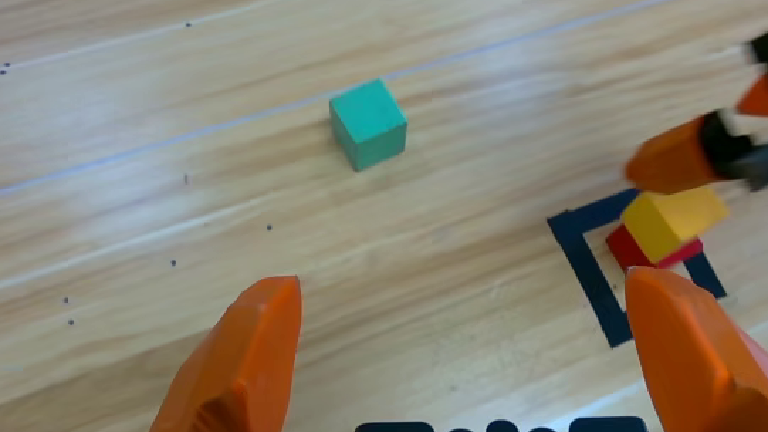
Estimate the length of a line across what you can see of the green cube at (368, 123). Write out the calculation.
Real size ~ 5.4 cm
Opposite edges: (353, 89), (385, 160)
Apparent size = sqrt((385 - 353)**2 + (160 - 89)**2) = 78 px
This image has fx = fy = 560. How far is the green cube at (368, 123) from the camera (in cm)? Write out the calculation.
Distance = focal length * real size / apparent size = 560 * 5.4 / 78 = 38.8 cm
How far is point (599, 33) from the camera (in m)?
0.474
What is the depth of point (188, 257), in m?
0.377
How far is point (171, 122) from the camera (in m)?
0.408
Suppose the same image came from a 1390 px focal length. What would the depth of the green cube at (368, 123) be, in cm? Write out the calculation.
Distance = focal length * real size / apparent size = 1390 * 5.4 / 78 = 96.2 cm
